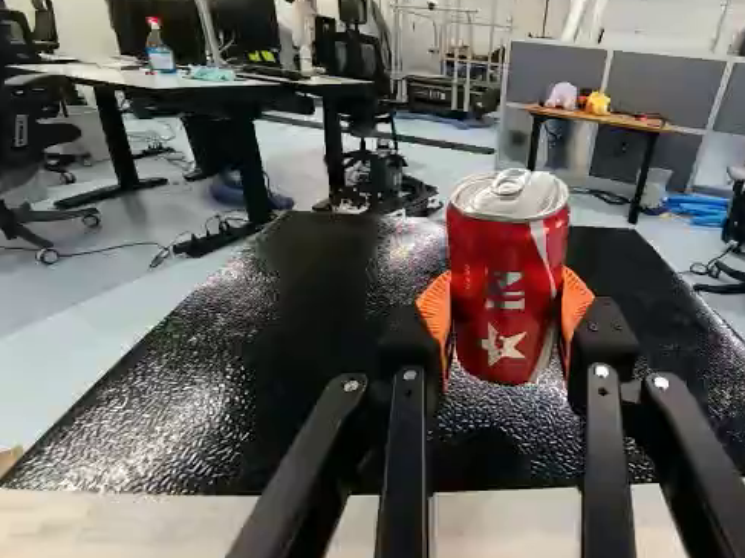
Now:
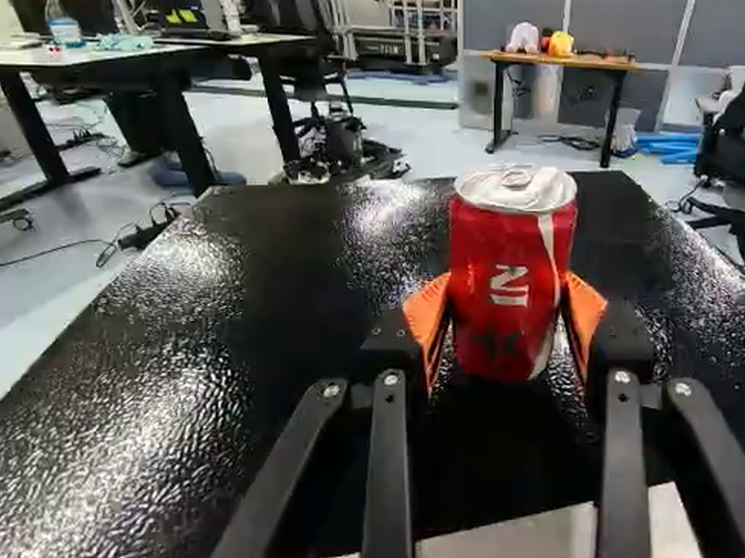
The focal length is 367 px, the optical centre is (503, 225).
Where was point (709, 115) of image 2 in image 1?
[738, 182]
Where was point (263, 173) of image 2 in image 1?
[310, 198]
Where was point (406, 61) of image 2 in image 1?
[451, 107]
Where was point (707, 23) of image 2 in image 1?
[742, 94]
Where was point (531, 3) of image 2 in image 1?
[572, 65]
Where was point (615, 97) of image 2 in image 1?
[647, 156]
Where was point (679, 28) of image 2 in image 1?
[715, 97]
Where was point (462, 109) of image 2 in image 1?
[499, 155]
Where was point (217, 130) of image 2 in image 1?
[276, 156]
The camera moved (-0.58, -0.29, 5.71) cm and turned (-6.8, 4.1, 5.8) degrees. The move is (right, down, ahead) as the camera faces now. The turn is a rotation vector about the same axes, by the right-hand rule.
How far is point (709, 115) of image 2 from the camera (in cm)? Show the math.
Same point in image 1: (738, 182)
Lens distortion: small
Corrected for the turn = (738, 182) rotated by (6.8, -4.1, -5.8) degrees = (700, 118)
Disparity in x = 700 - 709 = -9 px, too small to triangulate
Depth ≈ 169.4 cm
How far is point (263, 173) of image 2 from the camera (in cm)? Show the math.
Same point in image 1: (310, 198)
Lens distortion: small
Corrected for the turn = (310, 198) rotated by (6.8, -4.1, -5.8) degrees = (268, 174)
Disparity in x = 268 - 263 = 5 px, too small to triangulate
Depth ≈ 236.0 cm
